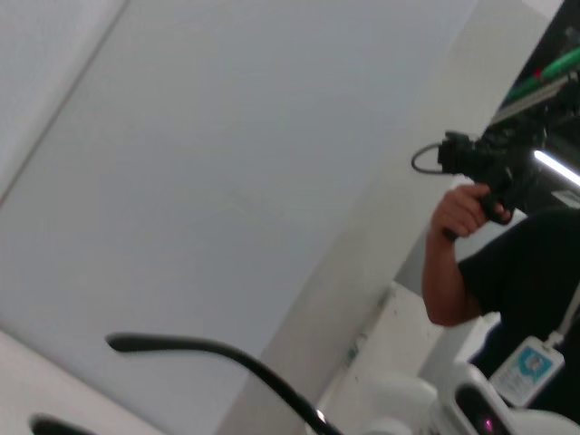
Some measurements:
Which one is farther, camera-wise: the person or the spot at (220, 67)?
person

